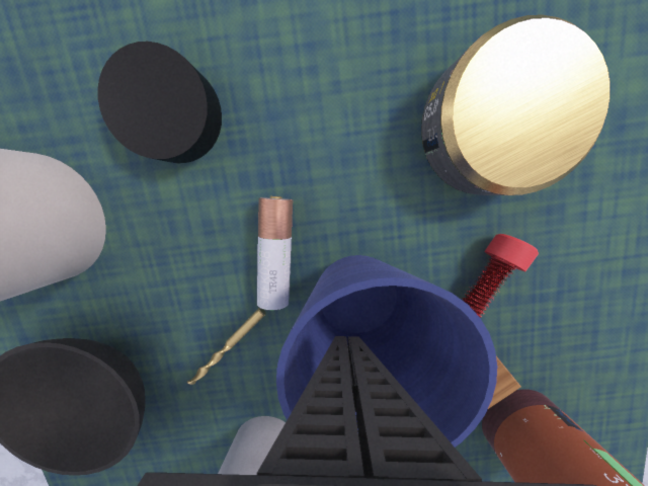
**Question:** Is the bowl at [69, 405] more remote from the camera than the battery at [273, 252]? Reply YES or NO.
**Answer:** YES

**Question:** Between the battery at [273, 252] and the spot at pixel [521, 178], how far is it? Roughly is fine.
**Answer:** Approx. 141 mm

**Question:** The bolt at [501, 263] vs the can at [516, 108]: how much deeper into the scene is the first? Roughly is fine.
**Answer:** Approx. 35 mm

